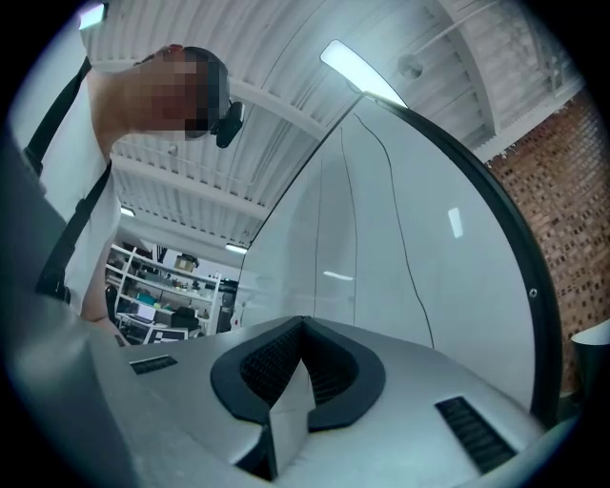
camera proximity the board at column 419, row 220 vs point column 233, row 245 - the board at column 419, row 220
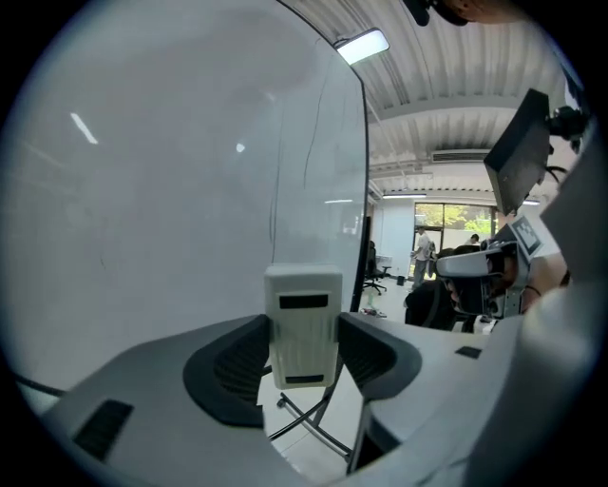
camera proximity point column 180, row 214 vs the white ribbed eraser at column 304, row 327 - the white ribbed eraser at column 304, row 327
